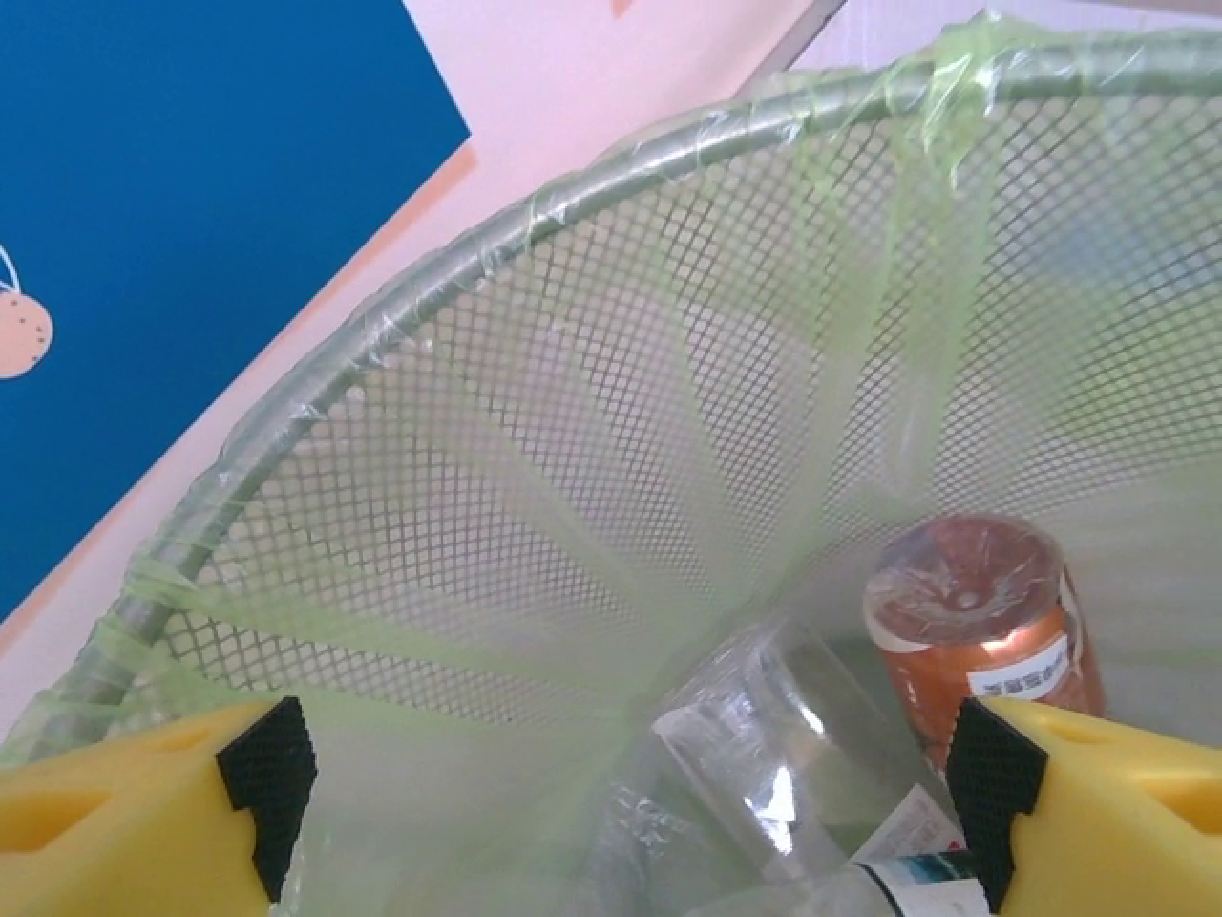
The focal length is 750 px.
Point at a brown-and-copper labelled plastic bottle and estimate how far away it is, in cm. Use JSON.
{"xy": [974, 612], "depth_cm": 20.4}
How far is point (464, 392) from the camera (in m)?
0.147
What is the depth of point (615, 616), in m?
0.216
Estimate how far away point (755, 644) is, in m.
0.264
